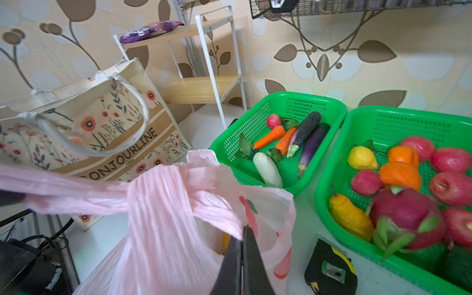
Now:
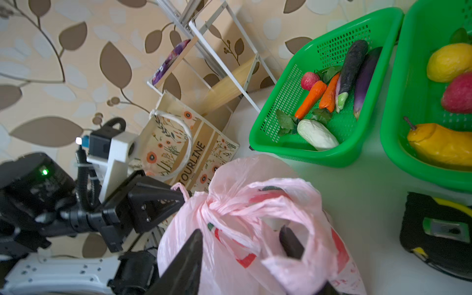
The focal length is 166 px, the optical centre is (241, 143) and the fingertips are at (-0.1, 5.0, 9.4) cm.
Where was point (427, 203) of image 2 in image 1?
[327, 250]
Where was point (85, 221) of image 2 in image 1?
out of view
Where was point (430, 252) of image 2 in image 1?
[320, 286]
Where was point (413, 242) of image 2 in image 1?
[312, 277]
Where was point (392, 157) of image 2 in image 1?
[319, 211]
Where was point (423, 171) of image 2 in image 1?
[333, 227]
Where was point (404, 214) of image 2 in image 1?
[312, 255]
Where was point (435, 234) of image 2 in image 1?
[327, 274]
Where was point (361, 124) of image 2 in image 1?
[305, 178]
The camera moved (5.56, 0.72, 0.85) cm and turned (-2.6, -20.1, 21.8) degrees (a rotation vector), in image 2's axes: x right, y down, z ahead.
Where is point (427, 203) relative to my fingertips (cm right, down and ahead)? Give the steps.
Same point in image 1: (327, 250)
Lens distortion: small, but non-square pixels can throw off triangulation
Estimated depth ≈ 20.5 cm
Right of the camera ≈ 23.0 cm
Down from the camera ≈ 7.1 cm
From the fingertips = (right, down, depth) - fingertips = (23.0, 7.1, 20.5) - (-0.1, 5.0, 9.4) = (23.1, 2.1, 11.1) cm
Would closing now pinch that exact spot? no
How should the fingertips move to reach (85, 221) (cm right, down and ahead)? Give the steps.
Same point in image 1: out of view, so can't triangulate
Estimated depth ≈ 22.4 cm
Right of the camera ≈ -21.3 cm
Down from the camera ≈ 9.9 cm
From the fingertips = (right, down, depth) - fingertips = (-21.3, 9.9, 22.4) - (-0.1, 5.0, 9.4) = (-21.2, 4.9, 13.0) cm
Would closing now pinch that exact spot? no
